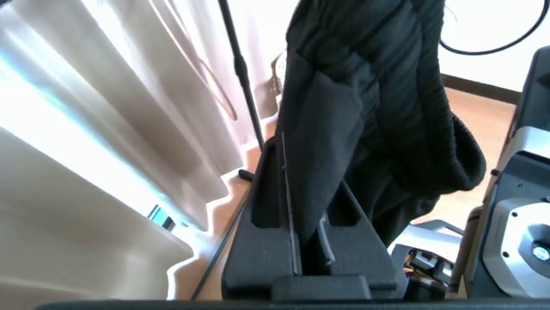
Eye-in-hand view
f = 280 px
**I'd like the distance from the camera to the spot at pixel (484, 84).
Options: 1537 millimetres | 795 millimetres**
1537 millimetres

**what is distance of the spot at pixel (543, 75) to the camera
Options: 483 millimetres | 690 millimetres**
483 millimetres

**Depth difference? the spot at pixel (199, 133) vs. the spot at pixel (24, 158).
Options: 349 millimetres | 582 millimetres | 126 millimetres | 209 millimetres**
582 millimetres

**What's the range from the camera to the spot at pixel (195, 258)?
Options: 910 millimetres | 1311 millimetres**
1311 millimetres

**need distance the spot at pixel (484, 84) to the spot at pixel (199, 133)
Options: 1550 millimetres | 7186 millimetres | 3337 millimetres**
1550 millimetres

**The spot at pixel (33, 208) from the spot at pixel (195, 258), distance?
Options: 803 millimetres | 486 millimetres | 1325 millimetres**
803 millimetres

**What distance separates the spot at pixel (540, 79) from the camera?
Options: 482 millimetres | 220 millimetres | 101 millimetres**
482 millimetres

